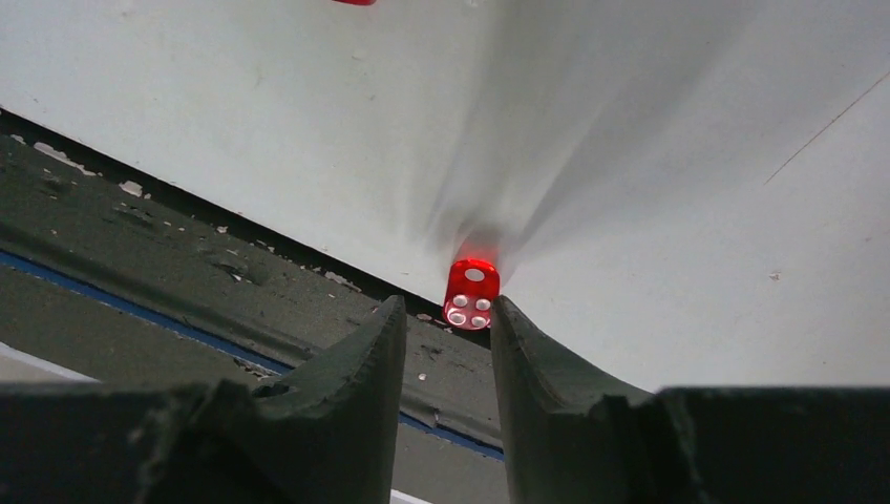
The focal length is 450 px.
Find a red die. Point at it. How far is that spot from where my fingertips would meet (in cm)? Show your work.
Where the fingertips would meet: at (446, 307), depth ≈ 14.9 cm
Red die: at (473, 278), depth ≈ 15.6 cm
Forward = object depth - fingertip depth = 15.6 - 14.9 = 0.7 cm
Right of the fingertips ≈ 0.9 cm
Down from the fingertips ≈ -0.9 cm
Distance = sqrt(forward^2 + right^2 + down^2) = sqrt(0.7^2 + 0.9^2 + (-0.9)^2) = 1.5 cm
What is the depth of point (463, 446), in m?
0.22
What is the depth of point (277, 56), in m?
0.13
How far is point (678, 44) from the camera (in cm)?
11.4
